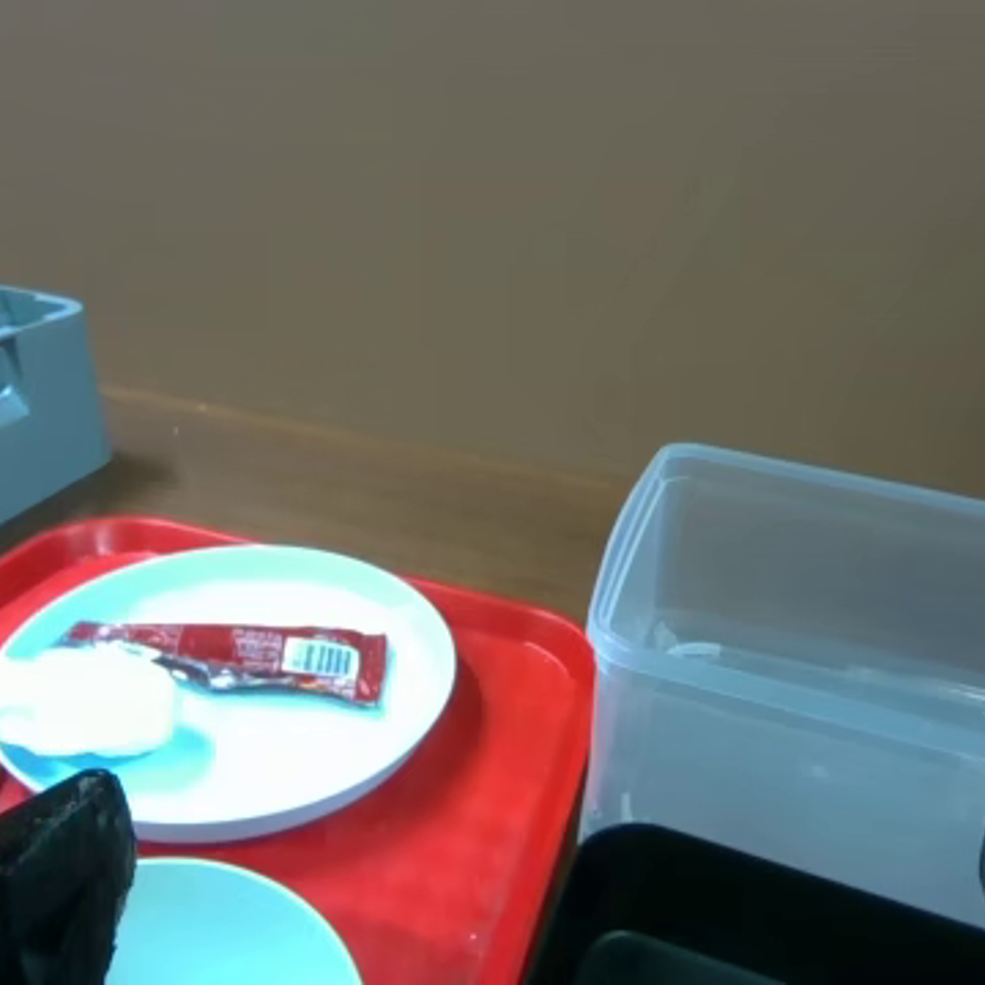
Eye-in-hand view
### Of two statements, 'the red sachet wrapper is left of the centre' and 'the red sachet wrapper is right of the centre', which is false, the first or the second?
the second

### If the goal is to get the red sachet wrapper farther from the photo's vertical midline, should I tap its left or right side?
right

